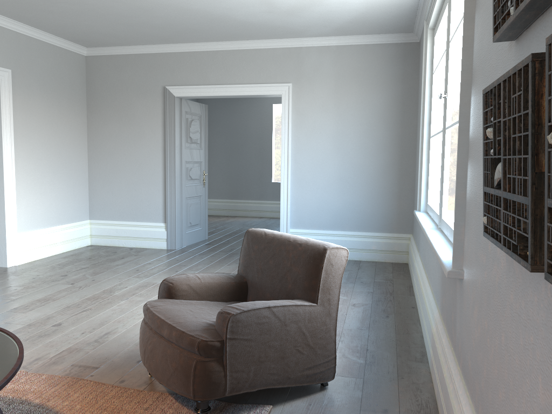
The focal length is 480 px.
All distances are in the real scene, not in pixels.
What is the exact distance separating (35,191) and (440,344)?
5069 millimetres

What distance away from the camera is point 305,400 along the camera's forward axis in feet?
8.10

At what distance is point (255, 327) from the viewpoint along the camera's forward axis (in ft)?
7.34

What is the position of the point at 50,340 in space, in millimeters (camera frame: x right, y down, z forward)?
(-1526, 927, 3235)

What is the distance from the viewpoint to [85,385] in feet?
8.46

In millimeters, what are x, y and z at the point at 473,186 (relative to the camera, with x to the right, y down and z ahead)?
(776, -70, 1882)

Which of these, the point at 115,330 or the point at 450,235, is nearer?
the point at 450,235

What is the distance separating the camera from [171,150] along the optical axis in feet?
21.2

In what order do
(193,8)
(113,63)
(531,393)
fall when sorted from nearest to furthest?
(531,393) → (193,8) → (113,63)

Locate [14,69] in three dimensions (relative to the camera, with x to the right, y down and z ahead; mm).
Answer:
(-2955, -1514, 5397)

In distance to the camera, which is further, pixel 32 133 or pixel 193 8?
pixel 32 133

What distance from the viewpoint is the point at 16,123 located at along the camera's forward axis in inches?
215

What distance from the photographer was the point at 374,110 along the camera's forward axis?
5.83 m

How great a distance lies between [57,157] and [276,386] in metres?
4.96

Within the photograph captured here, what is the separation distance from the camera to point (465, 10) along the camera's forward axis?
6.49 feet

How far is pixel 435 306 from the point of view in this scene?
9.76 ft

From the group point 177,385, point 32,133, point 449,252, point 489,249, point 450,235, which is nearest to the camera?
point 489,249

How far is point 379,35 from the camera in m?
5.67

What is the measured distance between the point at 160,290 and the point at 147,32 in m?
3.98

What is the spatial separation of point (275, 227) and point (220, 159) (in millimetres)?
2572

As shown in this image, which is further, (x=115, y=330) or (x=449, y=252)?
(x=115, y=330)

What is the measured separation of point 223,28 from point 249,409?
4.39m

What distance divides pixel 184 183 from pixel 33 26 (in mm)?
2612
